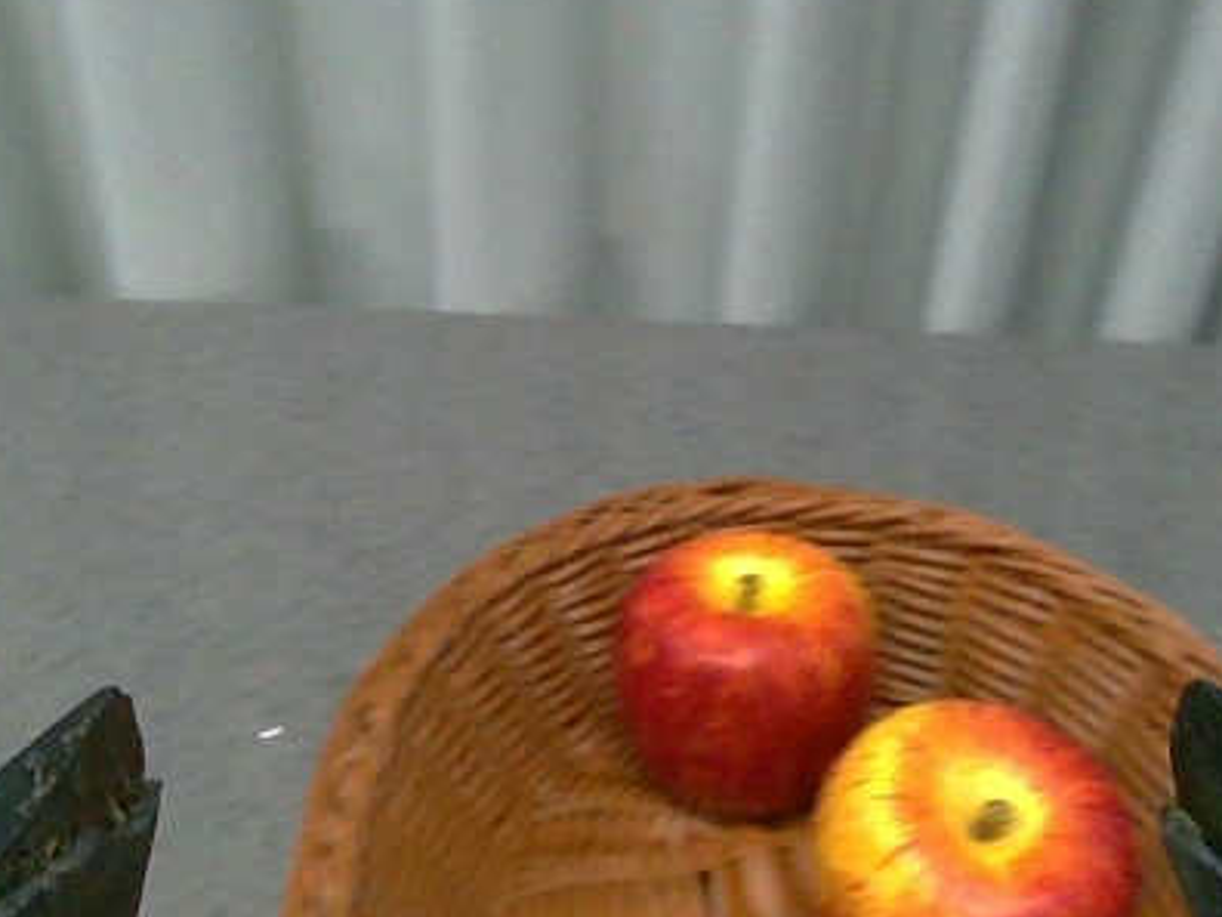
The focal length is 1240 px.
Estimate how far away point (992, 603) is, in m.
0.355
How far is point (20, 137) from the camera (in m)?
0.624
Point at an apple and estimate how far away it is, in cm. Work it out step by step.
Location: (748, 628)
Edge pixels: (743, 532), (743, 816)
Size in the image = 816 − 532 = 284 px
Real size ≈ 7.5 cm
Distance = focal length × real size / size in the image = 1240 × 7.5 / 284 = 32.7 cm
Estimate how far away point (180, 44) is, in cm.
55.6
